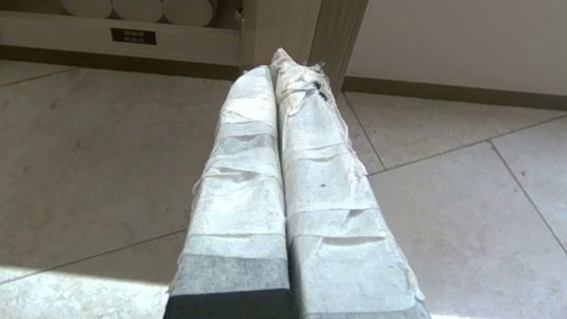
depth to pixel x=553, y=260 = 818 millimetres
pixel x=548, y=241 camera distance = 832 millimetres
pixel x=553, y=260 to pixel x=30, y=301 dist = 724 millimetres
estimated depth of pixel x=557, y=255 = 821 millimetres
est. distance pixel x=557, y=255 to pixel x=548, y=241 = 22 millimetres
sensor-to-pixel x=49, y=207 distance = 761 millimetres
